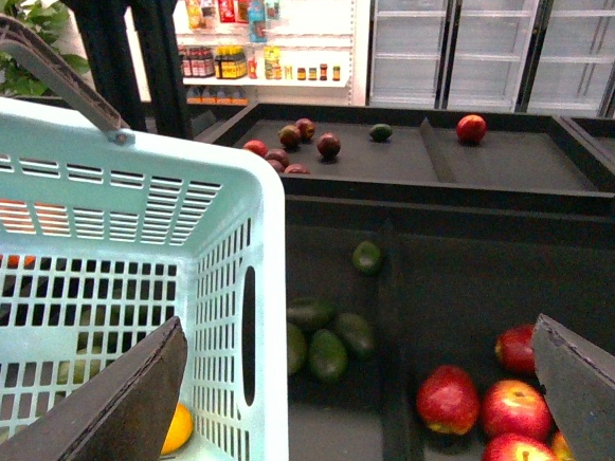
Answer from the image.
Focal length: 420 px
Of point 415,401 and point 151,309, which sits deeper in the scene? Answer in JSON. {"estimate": "point 415,401"}
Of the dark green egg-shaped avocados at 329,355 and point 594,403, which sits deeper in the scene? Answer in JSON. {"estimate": "dark green egg-shaped avocados at 329,355"}
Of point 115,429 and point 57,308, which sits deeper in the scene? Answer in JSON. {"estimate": "point 57,308"}
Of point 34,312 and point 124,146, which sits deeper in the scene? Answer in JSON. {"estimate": "point 34,312"}
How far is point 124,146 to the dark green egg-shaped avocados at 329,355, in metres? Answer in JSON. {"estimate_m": 0.448}
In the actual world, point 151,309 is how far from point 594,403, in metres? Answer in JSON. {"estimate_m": 0.450}
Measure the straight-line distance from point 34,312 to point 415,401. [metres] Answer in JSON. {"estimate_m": 0.487}
